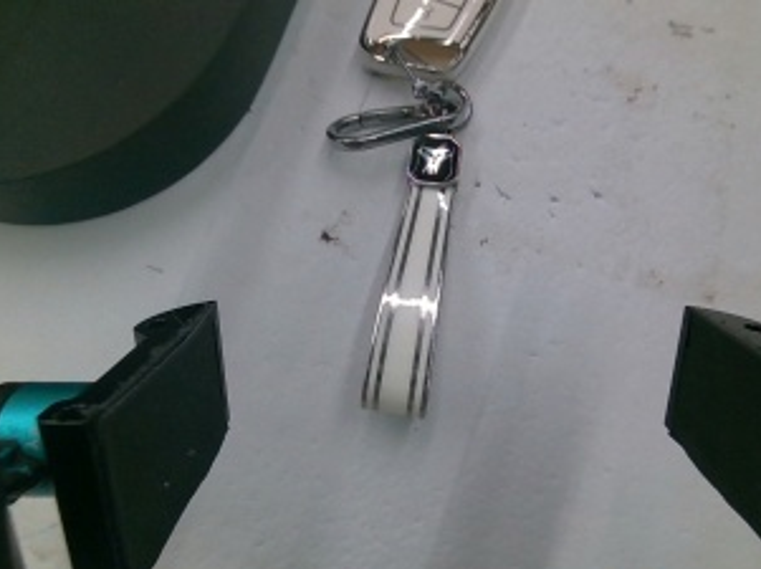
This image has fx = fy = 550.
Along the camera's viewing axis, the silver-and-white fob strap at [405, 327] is 15.0 cm out.
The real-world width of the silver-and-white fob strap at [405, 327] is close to 1.5 cm.
